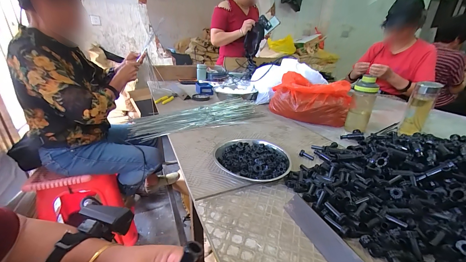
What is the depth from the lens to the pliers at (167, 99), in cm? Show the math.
Edge pixels: (155, 103), (177, 95)
Physical size parallel to the image plane ≈ 11.5 cm
Apparent size = sqrt((177 - 155)^2 + (103 - 95)^2) = 23 px
Focal length ≈ 200 px
Depth = focal length * physical size / apparent size = 200 * 11.5 / 23 = 100.0 cm
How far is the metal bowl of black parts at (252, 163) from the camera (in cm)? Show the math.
Edge pixels: (213, 155), (291, 164)
Physical size parallel to the image plane ≈ 19.4 cm
Apparent size = sqrt((291 - 213)^2 + (164 - 155)^2) = 79 px
Depth = focal length * physical size / apparent size = 200 * 19.4 / 79 = 49.1 cm
